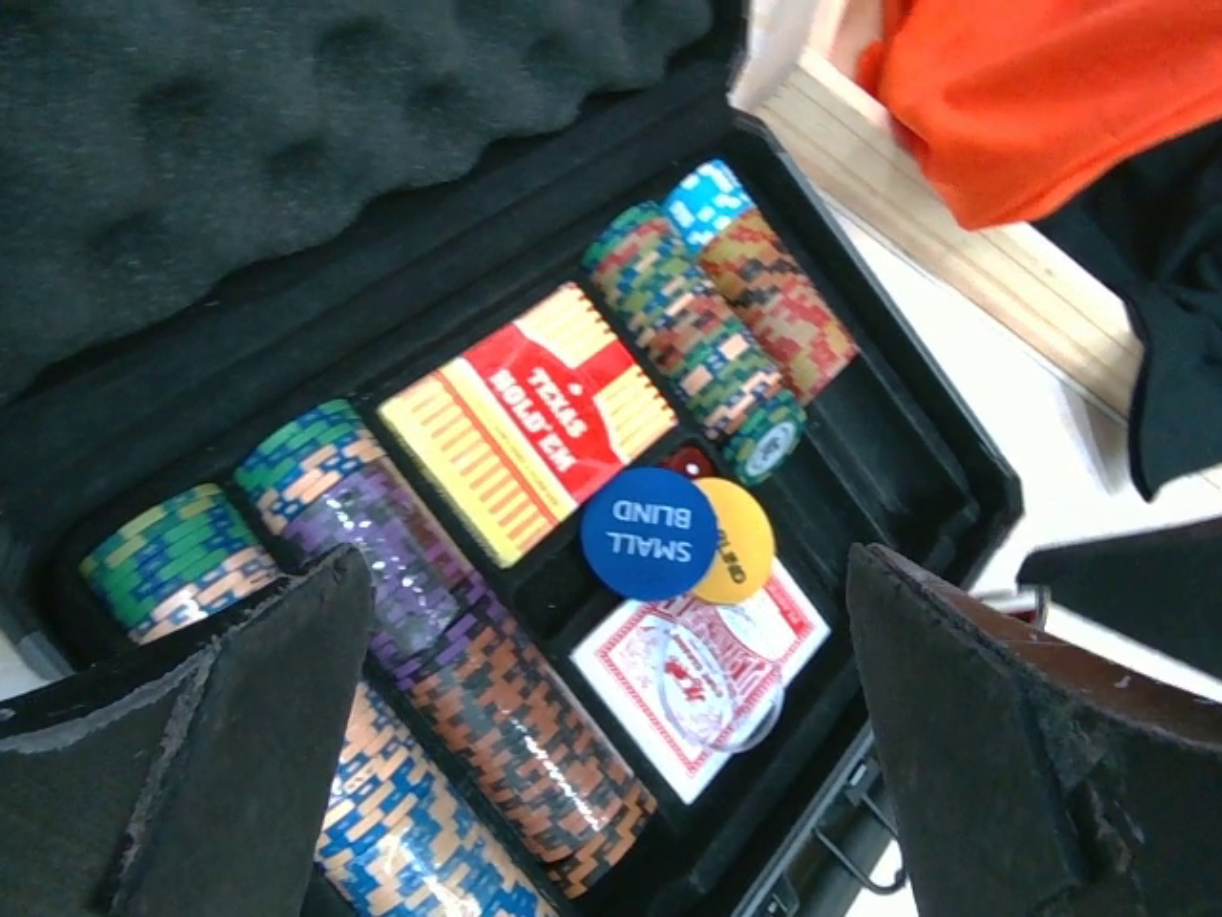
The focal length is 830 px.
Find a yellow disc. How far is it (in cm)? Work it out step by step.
Pixel: (743, 564)
Edge pixels: (733, 603), (735, 484)
Size in the image = √((735 - 733)² + (603 - 484)²) = 119 px
Actual size ≈ 4.5 cm
Distance from the camera = focal length · actual size / size in the image = 830 · 4.5 / 119 = 31.4 cm
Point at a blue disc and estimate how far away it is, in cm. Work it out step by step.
Pixel: (646, 516)
Edge pixels: (581, 534), (716, 534)
Size in the image = 716 - 581 = 135 px
Actual size ≈ 4.8 cm
Distance from the camera = focal length · actual size / size in the image = 830 · 4.8 / 135 = 29.5 cm
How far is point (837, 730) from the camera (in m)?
0.289
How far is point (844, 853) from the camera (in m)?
0.303
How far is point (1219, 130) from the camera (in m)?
0.492
